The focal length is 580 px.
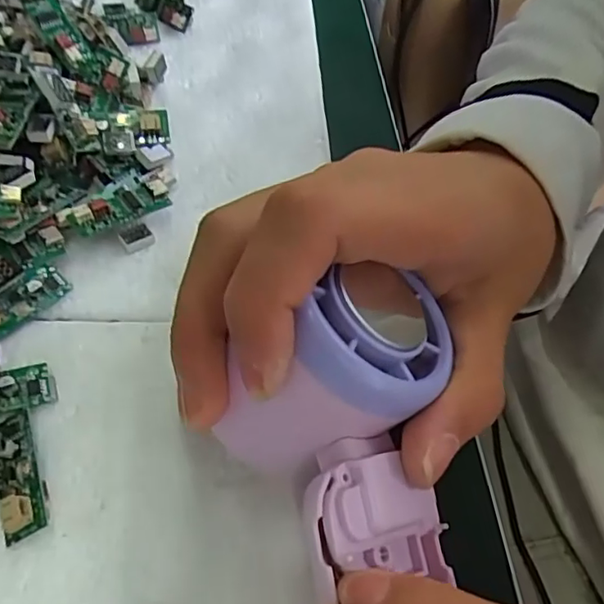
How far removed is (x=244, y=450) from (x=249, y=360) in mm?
40

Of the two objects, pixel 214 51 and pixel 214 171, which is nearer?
pixel 214 171

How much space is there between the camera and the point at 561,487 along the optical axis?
0.302 meters

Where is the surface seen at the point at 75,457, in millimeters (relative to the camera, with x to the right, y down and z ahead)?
(-71, 49, 178)

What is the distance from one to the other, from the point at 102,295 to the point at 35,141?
0.218 ft

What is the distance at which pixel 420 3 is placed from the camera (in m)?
0.427

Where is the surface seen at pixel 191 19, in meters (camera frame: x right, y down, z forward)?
(-0.061, -0.156, 0.324)

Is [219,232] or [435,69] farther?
[435,69]

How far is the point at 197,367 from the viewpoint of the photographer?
149 millimetres

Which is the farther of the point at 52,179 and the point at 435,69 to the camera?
the point at 435,69

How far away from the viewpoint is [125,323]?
21.2cm

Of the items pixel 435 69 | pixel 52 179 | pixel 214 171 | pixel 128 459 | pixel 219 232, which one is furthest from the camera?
pixel 435 69

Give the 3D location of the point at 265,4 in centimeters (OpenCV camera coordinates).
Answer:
(-2.2, -17.6, 34.8)

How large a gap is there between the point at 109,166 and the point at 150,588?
16.2 centimetres

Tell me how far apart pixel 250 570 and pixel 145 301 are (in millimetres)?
107

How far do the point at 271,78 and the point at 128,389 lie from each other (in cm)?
19.1

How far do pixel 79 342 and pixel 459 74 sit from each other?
37.1 cm

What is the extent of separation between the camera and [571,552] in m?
0.305

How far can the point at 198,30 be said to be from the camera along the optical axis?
12.78 inches

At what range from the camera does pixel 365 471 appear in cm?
14.1

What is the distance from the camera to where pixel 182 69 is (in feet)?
0.995

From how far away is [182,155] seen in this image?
0.862ft

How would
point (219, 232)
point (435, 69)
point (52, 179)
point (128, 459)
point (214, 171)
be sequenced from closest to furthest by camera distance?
point (219, 232)
point (128, 459)
point (52, 179)
point (214, 171)
point (435, 69)
